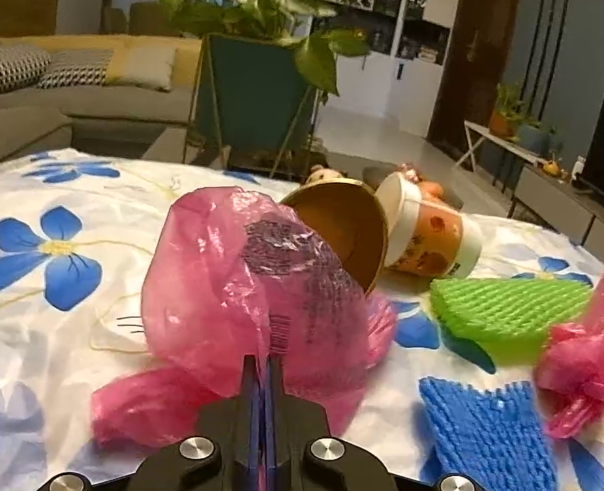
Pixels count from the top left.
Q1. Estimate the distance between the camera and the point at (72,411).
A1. Approx. 0.14 m.

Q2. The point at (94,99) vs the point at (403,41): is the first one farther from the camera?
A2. No.

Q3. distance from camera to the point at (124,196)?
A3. Approx. 0.30 m.

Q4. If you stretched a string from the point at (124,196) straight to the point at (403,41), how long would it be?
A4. Approx. 4.94 m.

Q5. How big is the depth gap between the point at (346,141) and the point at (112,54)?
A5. Approx. 1.55 m.

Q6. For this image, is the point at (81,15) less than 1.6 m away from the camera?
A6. No.

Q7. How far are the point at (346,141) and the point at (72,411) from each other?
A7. Approx. 3.34 m.

